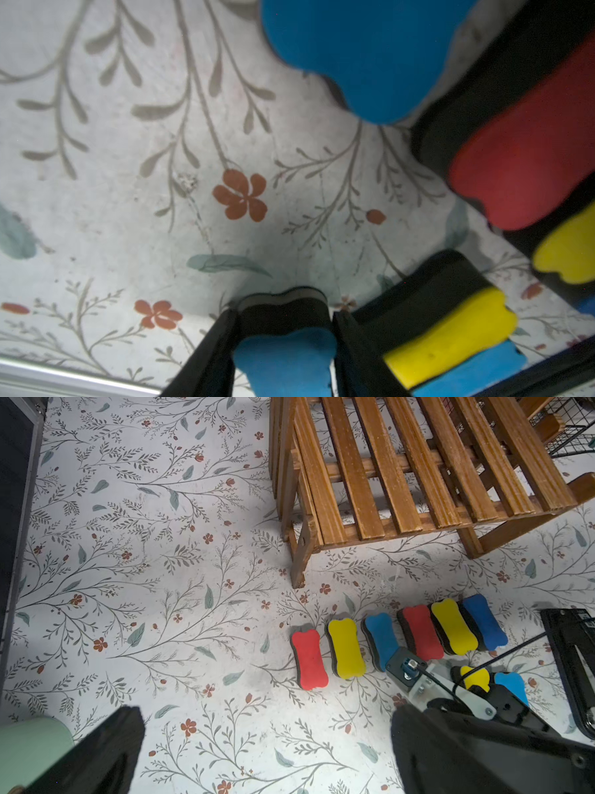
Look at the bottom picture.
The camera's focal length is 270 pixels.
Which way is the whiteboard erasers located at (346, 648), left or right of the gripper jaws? right
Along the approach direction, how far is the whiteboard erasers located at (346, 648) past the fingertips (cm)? 20.6 cm
